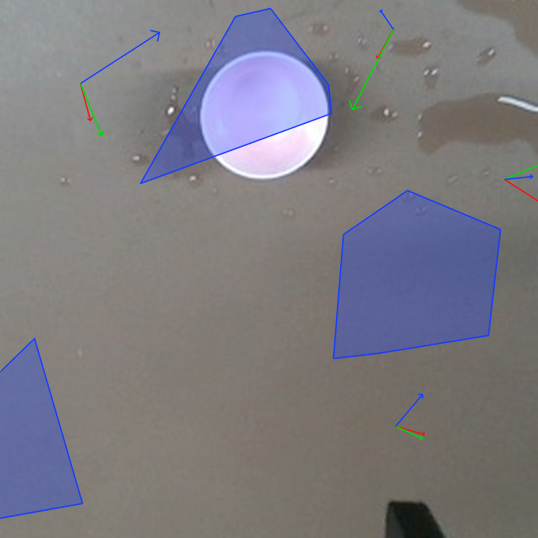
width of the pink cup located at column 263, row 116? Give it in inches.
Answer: Around 3.1 inches.
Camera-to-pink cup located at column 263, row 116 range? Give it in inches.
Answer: Around 19.9 inches.
